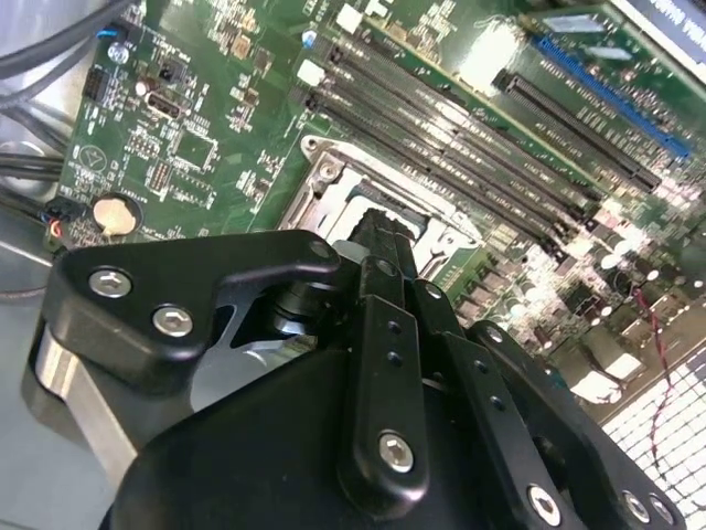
The estimated depth of the surface at (117, 293) from the camera is 69 millimeters.
The surface at (306, 433) has a depth from the camera of 67 millimeters.
In this image, the depth of the surface at (49, 301) is roughly 68 millimeters.
The surface at (607, 458) lies at roughly 86 millimeters from the camera.
Relative to the camera, the surface at (142, 300) sits at a depth of 70 millimeters.
The range from the camera to the surface at (705, 141) is 163 millimeters.
Along the camera's viewing axis, the surface at (94, 277) is 70 millimeters out.
A straight line from the surface at (705, 141) to the surface at (306, 433) would be 185 millimeters long.
